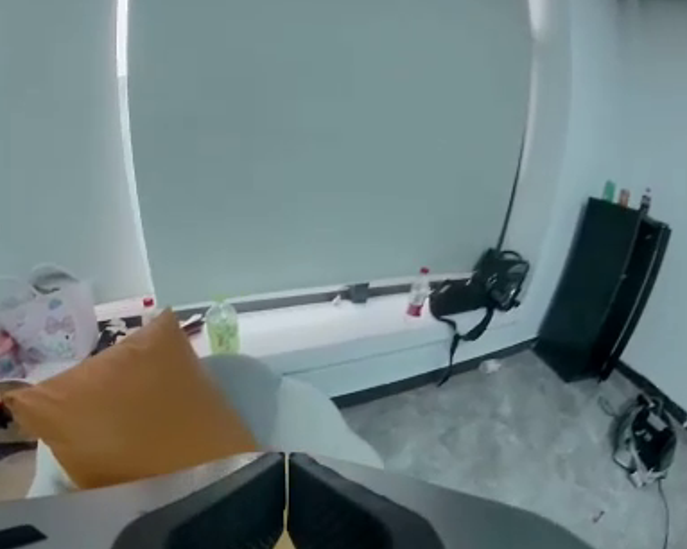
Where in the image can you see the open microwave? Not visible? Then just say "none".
none
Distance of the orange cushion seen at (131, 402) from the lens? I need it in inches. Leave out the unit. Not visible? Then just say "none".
13.3
